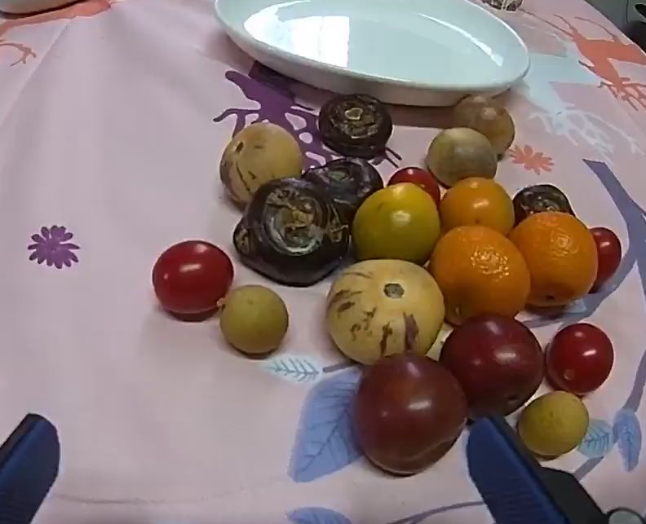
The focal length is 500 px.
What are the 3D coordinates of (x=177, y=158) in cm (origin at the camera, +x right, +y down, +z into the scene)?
(-7.9, -5.8, 26.4)

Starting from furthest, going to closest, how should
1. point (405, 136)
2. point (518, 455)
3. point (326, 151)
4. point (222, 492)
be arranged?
point (405, 136)
point (326, 151)
point (222, 492)
point (518, 455)

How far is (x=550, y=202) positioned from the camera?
0.830 ft

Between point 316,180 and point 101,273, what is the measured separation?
0.11 meters

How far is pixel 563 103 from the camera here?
37.6 cm

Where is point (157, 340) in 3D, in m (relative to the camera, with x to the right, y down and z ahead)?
(-0.065, 0.031, 0.188)

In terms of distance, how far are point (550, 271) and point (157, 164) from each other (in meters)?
0.20

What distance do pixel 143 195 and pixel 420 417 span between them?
6.80 inches

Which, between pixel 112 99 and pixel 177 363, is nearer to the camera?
pixel 177 363

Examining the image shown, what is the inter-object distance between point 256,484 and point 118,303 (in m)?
0.10

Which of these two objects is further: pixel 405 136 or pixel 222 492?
pixel 405 136

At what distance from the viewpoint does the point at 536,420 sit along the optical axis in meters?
0.17

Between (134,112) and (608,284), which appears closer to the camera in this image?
(608,284)

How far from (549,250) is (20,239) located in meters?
0.24

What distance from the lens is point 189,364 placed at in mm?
184

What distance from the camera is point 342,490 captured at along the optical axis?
160mm

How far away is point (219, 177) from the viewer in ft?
0.85

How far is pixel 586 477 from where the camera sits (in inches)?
6.76

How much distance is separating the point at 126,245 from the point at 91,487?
0.11 m

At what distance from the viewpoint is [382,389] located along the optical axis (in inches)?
6.11

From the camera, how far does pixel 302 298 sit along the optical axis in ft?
0.70

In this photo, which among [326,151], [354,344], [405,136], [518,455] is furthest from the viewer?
[405,136]

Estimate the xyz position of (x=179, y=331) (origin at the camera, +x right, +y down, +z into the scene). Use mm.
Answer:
(-57, 28, 193)
